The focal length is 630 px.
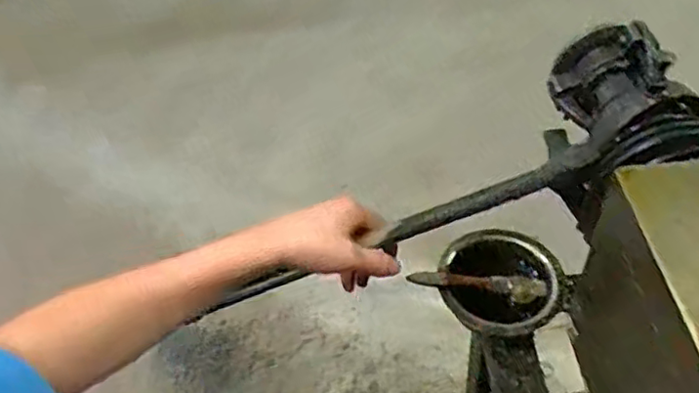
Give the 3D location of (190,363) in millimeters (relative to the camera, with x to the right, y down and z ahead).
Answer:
(-388, 407, 1541)

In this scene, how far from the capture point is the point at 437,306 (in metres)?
1.657

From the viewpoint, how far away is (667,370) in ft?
1.240

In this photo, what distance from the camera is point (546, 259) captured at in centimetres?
70.0

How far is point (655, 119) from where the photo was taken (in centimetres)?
53.2

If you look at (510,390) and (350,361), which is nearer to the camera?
(510,390)

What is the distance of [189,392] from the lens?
58.11 inches

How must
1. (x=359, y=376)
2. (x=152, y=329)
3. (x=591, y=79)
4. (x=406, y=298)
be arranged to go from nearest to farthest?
(x=152, y=329), (x=591, y=79), (x=359, y=376), (x=406, y=298)

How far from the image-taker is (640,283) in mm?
424

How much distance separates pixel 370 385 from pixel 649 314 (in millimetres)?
1139

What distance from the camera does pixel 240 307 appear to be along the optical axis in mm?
1615

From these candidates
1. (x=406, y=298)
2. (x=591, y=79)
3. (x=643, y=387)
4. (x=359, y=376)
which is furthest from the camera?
(x=406, y=298)

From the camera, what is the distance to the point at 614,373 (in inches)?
18.55

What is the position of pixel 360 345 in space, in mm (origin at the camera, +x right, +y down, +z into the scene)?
(27, 361, 1527)

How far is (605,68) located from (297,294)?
1.141 m

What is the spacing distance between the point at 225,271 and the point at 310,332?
1.152 m

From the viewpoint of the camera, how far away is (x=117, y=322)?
460 millimetres

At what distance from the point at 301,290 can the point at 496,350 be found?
0.982m

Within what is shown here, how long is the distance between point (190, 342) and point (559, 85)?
123.1 cm

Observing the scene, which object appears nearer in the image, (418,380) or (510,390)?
(510,390)

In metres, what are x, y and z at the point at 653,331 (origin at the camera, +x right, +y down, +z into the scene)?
(0.190, 0.085, 0.394)

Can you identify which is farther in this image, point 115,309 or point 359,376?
point 359,376

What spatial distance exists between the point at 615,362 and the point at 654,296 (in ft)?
0.286
